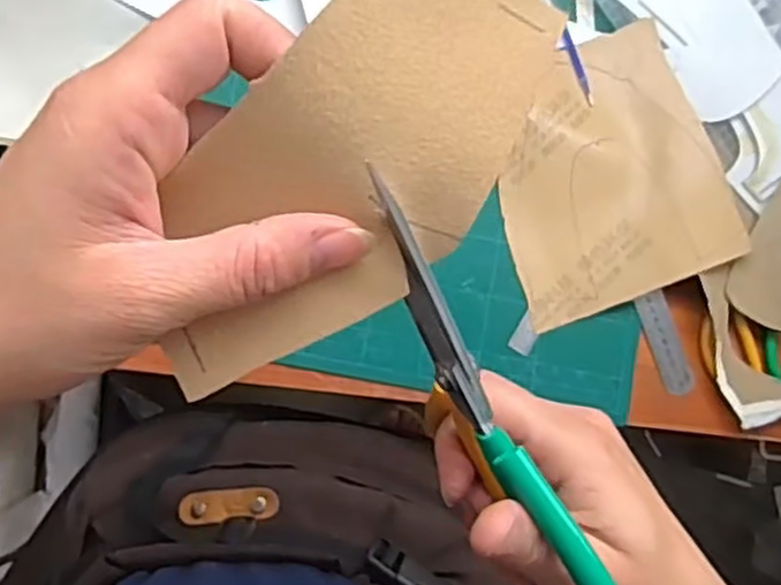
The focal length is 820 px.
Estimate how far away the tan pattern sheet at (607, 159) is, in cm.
72.1
